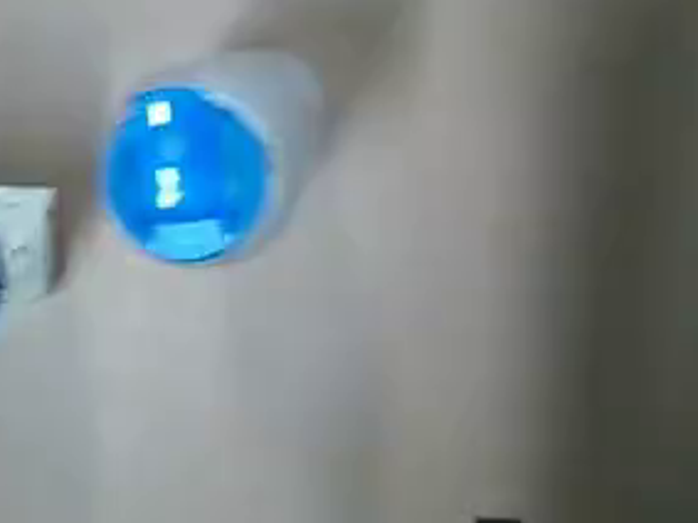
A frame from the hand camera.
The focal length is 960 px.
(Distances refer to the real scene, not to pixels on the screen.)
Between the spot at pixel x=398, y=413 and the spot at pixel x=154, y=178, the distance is three hundred thirty-one millimetres.
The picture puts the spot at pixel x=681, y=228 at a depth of six hundred five millimetres.
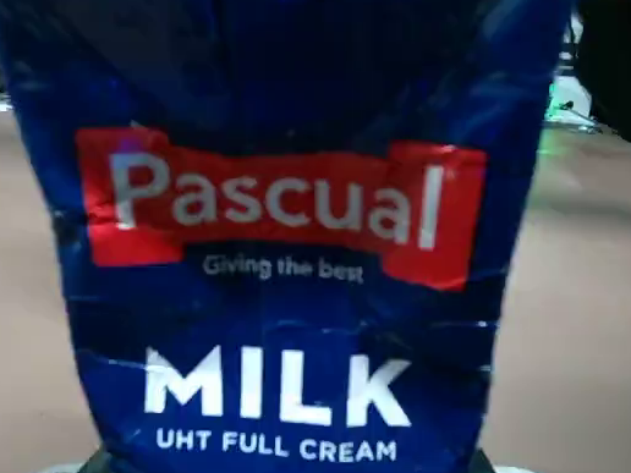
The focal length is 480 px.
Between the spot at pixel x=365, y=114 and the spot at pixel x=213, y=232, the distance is twenty-eight millimetres.
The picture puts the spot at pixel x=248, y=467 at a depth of seventy-seven millimetres.
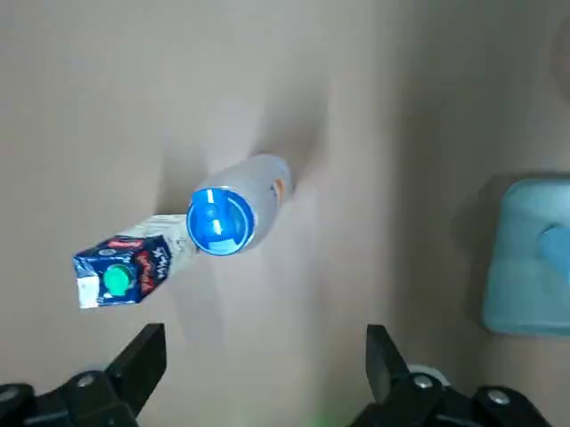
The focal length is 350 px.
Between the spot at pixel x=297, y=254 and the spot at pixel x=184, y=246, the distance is one hundred eighty-three millimetres.
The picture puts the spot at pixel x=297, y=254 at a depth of five hundred eighty-three millimetres.
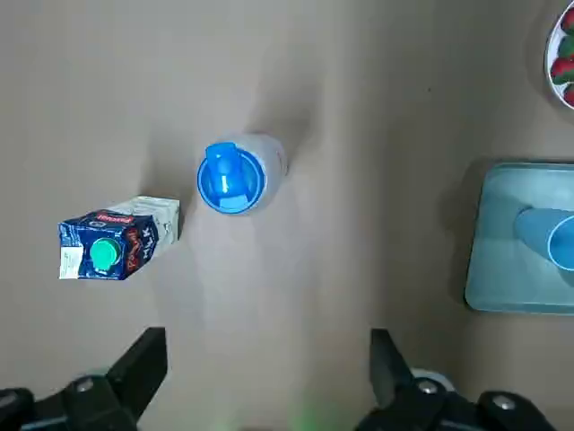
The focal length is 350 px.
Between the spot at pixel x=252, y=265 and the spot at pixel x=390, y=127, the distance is three hundred twenty-one millimetres.
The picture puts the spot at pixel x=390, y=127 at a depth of five hundred forty-three millimetres.
